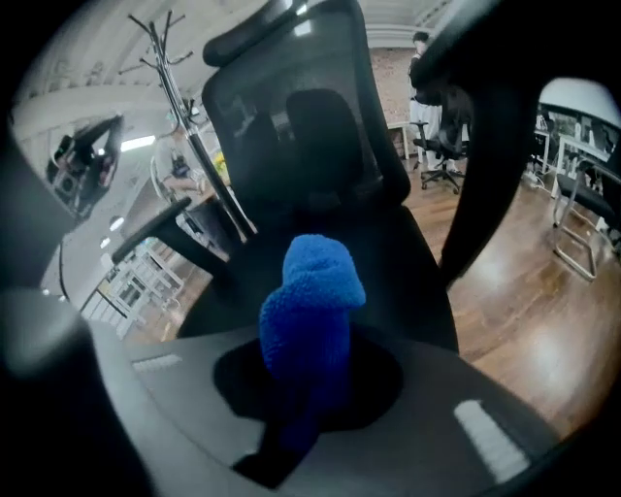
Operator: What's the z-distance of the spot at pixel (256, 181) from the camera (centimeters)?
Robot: The range from the camera to the spot at pixel (256, 181) is 35.6 centimeters.
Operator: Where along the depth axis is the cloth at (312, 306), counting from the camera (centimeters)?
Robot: The cloth at (312, 306) lies at roughly 5.9 centimeters from the camera.
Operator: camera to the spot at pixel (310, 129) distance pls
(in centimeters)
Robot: From the look of it, the spot at pixel (310, 129) is 25.5 centimeters from the camera.
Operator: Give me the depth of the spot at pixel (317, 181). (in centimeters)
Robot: The spot at pixel (317, 181) is at a depth of 33.5 centimeters.
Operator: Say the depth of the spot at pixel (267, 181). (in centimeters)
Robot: The spot at pixel (267, 181) sits 35.2 centimeters from the camera.
